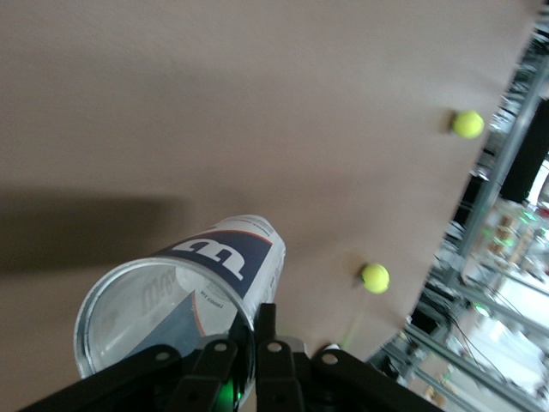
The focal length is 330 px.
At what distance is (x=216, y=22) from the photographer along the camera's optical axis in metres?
0.316

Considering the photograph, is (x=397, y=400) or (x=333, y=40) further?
(x=333, y=40)

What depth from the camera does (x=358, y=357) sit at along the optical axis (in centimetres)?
109.9

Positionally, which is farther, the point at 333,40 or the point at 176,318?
the point at 333,40

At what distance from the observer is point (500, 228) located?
6.250ft

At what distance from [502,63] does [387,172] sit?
0.594 metres

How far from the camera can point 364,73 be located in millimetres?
511

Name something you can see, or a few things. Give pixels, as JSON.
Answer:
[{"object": "clear tennis can", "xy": [192, 288]}]

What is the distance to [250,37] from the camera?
34.9 cm

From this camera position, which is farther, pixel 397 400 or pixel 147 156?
pixel 147 156

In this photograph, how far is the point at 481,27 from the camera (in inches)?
29.52

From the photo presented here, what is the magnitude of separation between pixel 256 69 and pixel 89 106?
7.03 inches

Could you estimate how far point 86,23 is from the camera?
24.6 centimetres

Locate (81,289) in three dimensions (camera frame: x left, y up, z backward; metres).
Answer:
(0.193, -0.079, -0.324)

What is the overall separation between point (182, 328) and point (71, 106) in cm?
19.6

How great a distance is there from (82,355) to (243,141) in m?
0.292

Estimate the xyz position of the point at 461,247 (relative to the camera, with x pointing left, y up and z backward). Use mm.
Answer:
(-1028, -211, -1839)

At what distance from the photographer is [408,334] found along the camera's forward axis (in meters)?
1.395
